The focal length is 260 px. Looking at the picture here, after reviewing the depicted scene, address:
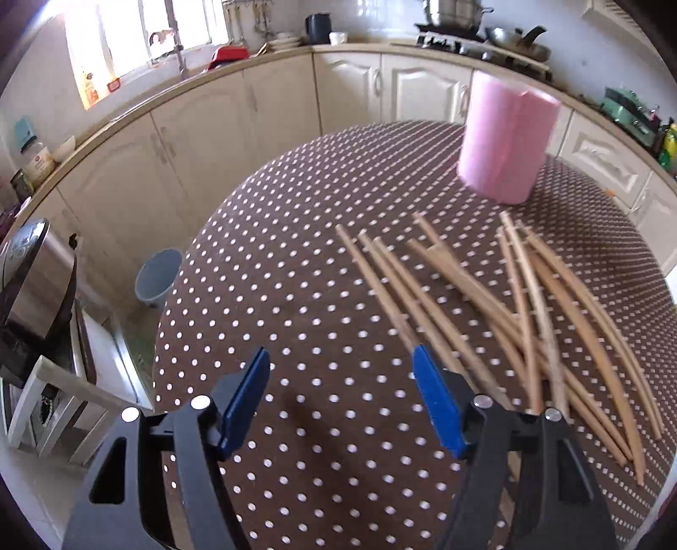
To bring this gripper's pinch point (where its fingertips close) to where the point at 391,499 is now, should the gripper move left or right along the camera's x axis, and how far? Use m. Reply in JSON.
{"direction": "right", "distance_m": 0.030}

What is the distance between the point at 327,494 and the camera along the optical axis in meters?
0.12

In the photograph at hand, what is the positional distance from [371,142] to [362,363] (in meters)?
0.28

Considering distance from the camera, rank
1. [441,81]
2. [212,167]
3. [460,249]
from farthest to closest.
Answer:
1. [212,167]
2. [441,81]
3. [460,249]

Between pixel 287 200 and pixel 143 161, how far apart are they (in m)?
0.95

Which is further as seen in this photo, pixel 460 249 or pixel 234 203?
pixel 234 203

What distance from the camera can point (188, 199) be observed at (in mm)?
1031

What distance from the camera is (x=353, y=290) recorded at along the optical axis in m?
0.19

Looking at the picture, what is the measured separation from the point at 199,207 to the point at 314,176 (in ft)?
3.58

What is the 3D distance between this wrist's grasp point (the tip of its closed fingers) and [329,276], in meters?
0.08

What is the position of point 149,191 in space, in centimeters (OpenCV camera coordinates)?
(-79.9, -37.5, 82.7)

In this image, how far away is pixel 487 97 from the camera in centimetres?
17.7

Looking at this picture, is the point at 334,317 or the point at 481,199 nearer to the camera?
the point at 334,317

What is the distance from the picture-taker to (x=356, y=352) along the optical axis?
0.17 m

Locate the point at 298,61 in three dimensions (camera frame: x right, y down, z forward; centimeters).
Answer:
(-23.2, -119.7, 103.2)

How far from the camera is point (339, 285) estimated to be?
19.7 cm

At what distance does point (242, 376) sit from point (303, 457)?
0.266 feet

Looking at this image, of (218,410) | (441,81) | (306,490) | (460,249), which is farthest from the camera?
(441,81)

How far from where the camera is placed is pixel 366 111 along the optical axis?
1.19 metres

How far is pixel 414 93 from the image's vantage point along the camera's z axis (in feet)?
3.07

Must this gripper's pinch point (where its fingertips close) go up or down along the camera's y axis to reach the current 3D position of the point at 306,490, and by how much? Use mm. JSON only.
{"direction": "down", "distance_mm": 89}

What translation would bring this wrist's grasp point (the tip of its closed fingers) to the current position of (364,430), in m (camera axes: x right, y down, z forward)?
(0.014, 0.055, 0.009)

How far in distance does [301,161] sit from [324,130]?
1.47 m

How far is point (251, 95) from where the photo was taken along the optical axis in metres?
0.97

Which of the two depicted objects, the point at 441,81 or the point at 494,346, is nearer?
the point at 494,346

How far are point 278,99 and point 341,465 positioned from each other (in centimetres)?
149.0

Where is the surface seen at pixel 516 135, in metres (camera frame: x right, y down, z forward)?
(0.173, -0.144, 0.184)
